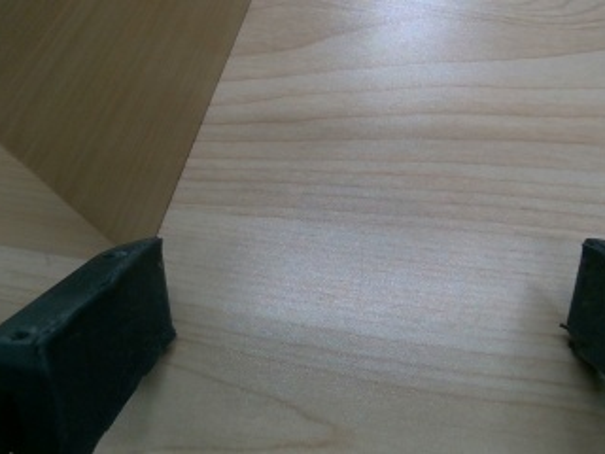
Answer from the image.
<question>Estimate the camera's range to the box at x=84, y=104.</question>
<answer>Its depth is about 8.3 cm.</answer>
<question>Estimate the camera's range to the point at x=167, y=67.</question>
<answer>Its depth is about 10.7 cm.</answer>
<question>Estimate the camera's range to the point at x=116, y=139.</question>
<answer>Its depth is about 9.3 cm.</answer>
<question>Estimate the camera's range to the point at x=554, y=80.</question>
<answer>Its depth is about 12.5 cm.</answer>
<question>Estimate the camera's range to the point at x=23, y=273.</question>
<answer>Its depth is about 10.8 cm.</answer>
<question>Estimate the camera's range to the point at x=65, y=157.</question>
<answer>Its depth is about 8.0 cm.</answer>
